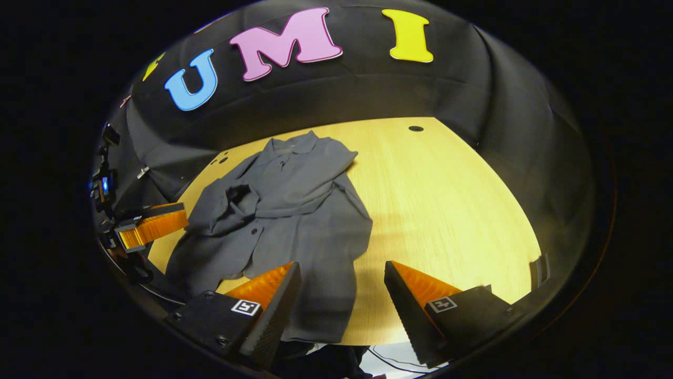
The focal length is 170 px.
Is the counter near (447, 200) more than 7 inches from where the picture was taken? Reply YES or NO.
YES.

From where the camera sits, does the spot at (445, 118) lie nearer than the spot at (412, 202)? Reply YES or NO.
NO.

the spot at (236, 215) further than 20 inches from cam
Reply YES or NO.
NO.

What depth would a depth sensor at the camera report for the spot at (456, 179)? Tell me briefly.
Roughly 11.7 inches from the viewpoint.

